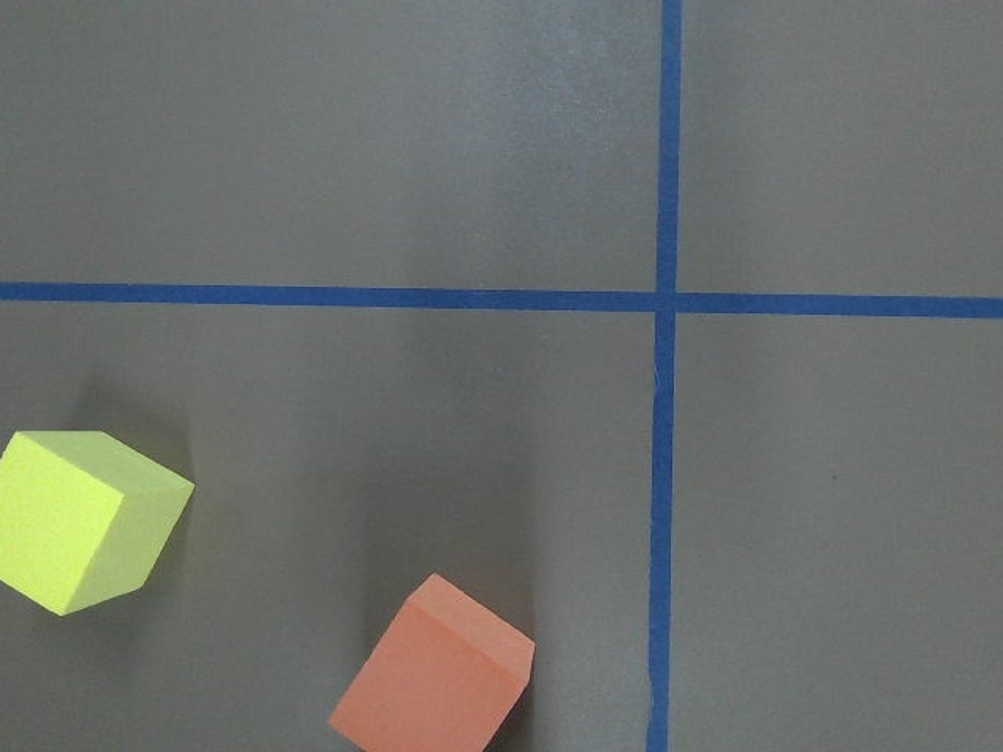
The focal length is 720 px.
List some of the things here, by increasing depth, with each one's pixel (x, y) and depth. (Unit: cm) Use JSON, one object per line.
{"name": "orange cube", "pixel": [445, 674], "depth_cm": 29.7}
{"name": "yellow cube", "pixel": [86, 517], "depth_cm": 32.1}

